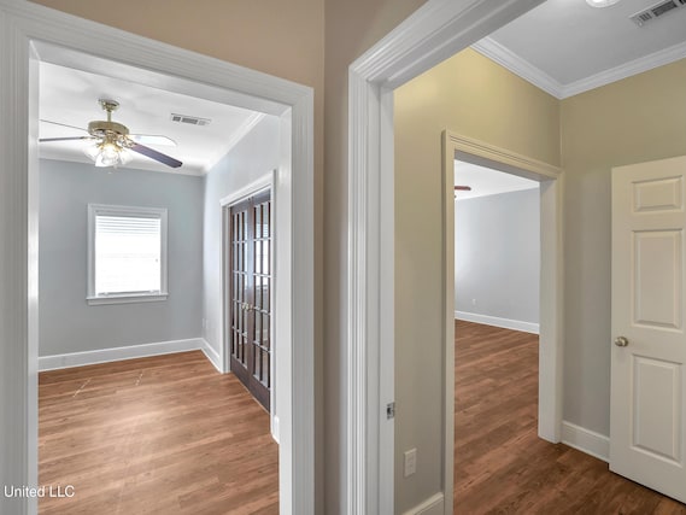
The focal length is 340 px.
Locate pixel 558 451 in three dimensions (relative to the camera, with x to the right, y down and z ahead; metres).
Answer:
(1.62, 1.45, 2.50)

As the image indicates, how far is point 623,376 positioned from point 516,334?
4211mm

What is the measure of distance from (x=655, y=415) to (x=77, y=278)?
233 inches

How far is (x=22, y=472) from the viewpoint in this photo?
963 millimetres

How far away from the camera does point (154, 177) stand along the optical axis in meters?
4.85

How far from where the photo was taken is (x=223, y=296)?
13.9ft

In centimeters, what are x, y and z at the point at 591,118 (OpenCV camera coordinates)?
(182, -102, 244)

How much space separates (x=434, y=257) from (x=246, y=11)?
1.35 m

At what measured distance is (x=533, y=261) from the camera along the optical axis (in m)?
6.19

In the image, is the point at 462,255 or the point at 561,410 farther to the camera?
the point at 462,255

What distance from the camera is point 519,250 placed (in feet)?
21.2

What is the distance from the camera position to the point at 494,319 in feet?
22.6

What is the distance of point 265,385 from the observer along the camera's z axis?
3.22 metres

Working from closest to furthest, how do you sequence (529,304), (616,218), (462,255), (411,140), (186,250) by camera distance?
(411,140) < (616,218) < (186,250) < (529,304) < (462,255)

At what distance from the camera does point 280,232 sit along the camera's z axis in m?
1.46

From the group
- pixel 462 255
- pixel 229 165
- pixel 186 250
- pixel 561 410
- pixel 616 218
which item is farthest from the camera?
pixel 462 255

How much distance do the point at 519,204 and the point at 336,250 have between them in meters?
6.20

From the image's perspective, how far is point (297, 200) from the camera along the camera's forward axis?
1.35 meters

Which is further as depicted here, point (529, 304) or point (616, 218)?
point (529, 304)

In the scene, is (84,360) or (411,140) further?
(84,360)

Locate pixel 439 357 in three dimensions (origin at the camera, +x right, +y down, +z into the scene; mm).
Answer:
(526, 542, 1831)

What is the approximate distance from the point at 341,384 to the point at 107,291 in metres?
4.59

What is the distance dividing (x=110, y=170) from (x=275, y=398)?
144 inches
